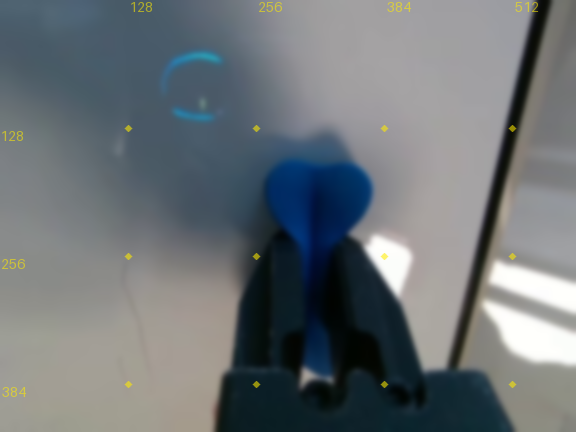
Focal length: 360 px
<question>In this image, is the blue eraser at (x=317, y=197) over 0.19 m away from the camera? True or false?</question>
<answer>false</answer>
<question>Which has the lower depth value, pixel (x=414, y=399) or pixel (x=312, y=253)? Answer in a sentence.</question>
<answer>The closer one is pixel (x=414, y=399).</answer>
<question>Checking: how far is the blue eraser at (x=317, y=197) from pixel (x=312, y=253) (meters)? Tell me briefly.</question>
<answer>Around 0.017 m.</answer>
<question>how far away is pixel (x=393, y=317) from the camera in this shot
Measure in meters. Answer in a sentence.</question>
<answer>It's 0.082 m away.</answer>
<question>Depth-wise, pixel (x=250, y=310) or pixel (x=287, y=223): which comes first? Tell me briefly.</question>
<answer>Closer: pixel (x=250, y=310)</answer>
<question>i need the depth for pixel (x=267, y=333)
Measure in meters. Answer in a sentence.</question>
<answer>It's 0.075 m away.</answer>
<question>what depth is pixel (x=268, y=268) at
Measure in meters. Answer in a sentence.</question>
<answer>Its depth is about 0.095 m.</answer>
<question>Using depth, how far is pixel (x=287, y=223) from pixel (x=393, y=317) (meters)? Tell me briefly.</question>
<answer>Roughly 0.040 m in a straight line.</answer>
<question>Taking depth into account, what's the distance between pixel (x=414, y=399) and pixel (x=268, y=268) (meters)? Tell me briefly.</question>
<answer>~0.046 m</answer>
